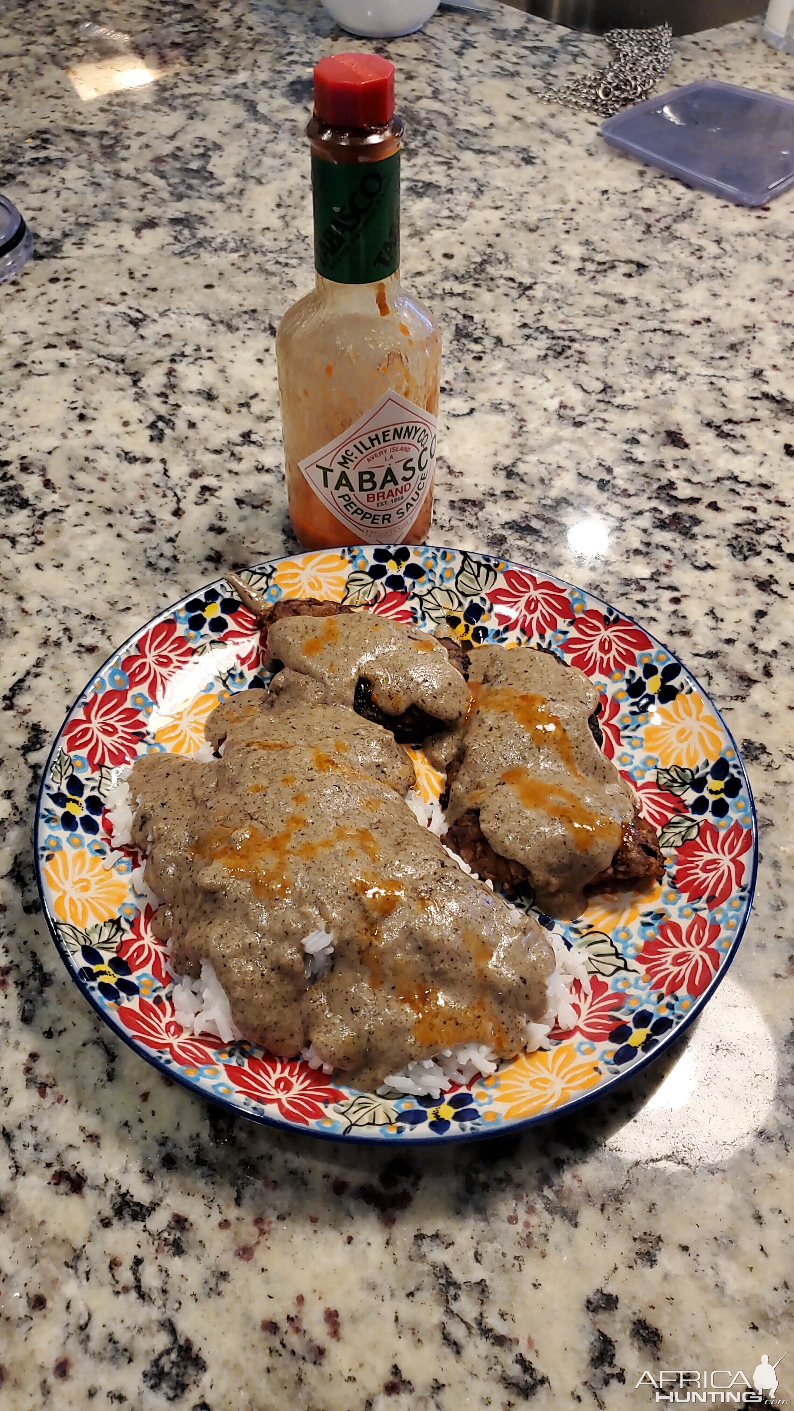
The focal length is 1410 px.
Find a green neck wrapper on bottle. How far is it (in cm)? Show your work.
Pixel: (356, 219)
Edge pixels: (355, 282), (358, 162)
Apparent size = √((358 - 355)² + (282 - 162)²) = 120 px
Actual size ≈ 4.4 cm
Depth = focal length · actual size / apparent size = 1410 · 4.4 / 120 = 51.7 cm
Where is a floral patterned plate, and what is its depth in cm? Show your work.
Pixel: (613, 930)
Edge pixels: (37, 817), (755, 862)
Apparent size = √((755 - 37)² + (862 - 817)²) = 719 px
Actual size ≈ 25.8 cm
Depth = focal length · actual size / apparent size = 1410 · 25.8 / 719 = 50.6 cm
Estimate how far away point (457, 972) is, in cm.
45.6
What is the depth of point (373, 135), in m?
0.488
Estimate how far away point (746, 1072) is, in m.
0.482
